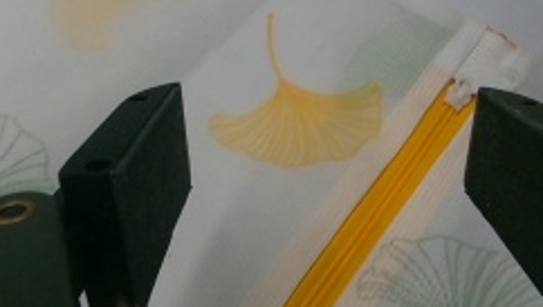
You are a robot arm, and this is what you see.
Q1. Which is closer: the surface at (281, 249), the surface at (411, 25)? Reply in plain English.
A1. Of the surface at (281, 249) and the surface at (411, 25), the camera is closer to the surface at (281, 249).

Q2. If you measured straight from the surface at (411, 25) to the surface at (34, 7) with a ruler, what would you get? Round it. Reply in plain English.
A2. A string stretched from the surface at (411, 25) to the surface at (34, 7) would measure 13 centimeters.

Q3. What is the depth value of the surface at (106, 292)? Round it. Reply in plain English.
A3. By my estimate, the surface at (106, 292) is 8 centimeters from the camera.

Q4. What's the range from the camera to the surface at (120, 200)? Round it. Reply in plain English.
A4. The distance from the camera to the surface at (120, 200) is 8 centimeters.

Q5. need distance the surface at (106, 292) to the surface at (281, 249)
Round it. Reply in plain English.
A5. From the surface at (106, 292) to the surface at (281, 249) it is 6 centimeters.

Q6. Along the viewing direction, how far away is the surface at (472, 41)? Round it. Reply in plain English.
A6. The surface at (472, 41) appears at a camera distance of 17 centimeters.

